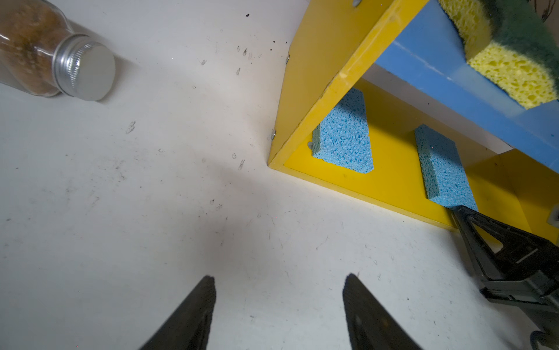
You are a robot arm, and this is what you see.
<question>fingertips—the thin light blue sponge at column 447, row 186 distance? [cm] Leave out the unit.</question>
<answer>30</answer>
<question>The bottle at column 53, row 60 closer than 30 cm to the fingertips? True or false?</question>
<answer>true</answer>
<question>my fingertips and the wavy sponge at column 511, row 49, less than 9 cm apart? True or false?</question>
<answer>false</answer>
